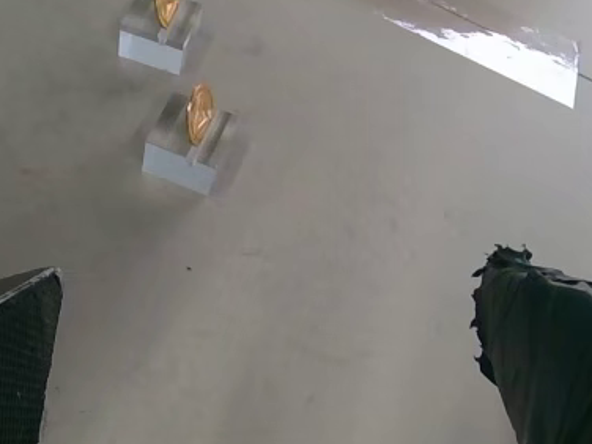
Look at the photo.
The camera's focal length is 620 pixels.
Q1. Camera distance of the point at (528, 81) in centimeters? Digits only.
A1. 34.2

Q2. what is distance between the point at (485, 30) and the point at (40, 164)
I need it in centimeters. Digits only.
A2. 25.2

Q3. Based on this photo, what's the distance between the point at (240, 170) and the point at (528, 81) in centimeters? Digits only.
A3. 17.8

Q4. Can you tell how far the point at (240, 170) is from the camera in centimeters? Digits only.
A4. 24.9

